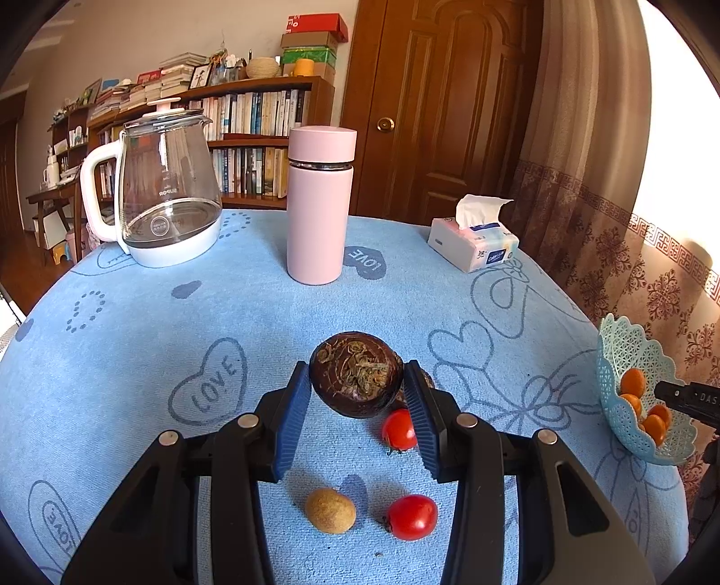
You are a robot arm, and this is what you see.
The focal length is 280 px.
**Question:** The tissue pack located at column 473, row 240 farther than the pink thermos located at column 321, row 204 by?
**Answer:** 0.099 metres

**Question:** Can you tell if point column 307, row 299 is more than 0.7 metres away from the camera? (yes/no)
**Answer:** no

**Question:** depth from camera for the tan longan located at column 331, row 510
**Answer:** 0.106 metres

**Question:** i need the depth for point column 560, row 286
**Answer:** 0.800 metres

